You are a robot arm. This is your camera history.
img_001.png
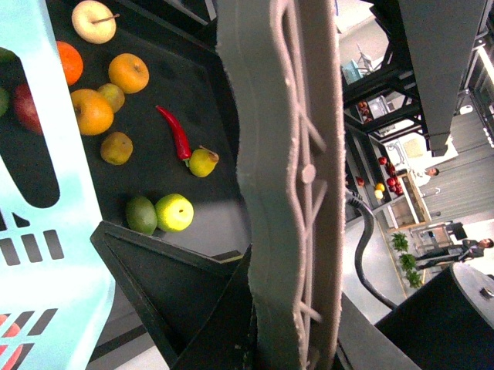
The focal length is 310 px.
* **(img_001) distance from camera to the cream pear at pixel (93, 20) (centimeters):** 59.1
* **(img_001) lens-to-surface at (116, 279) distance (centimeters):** 11.9
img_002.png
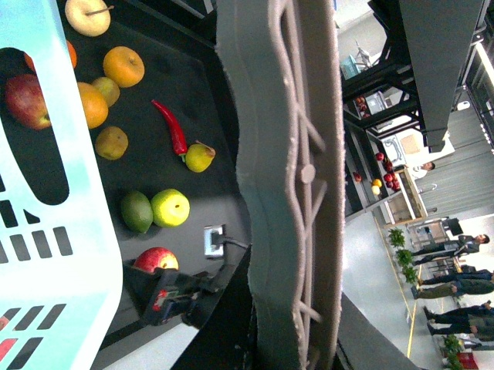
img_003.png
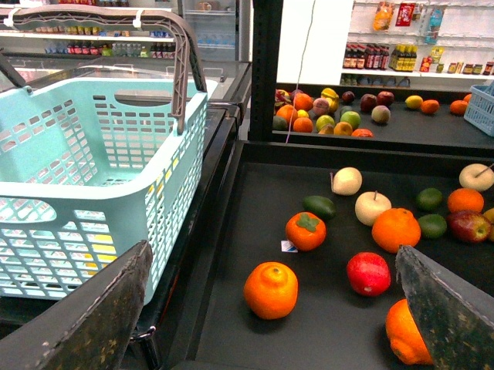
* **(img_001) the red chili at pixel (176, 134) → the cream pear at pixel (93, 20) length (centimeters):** 27.4
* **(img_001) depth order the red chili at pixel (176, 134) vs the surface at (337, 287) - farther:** red chili at pixel (176, 134)
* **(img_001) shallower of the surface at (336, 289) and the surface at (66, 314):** surface at (336, 289)
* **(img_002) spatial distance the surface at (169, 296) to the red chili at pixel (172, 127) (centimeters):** 49.4
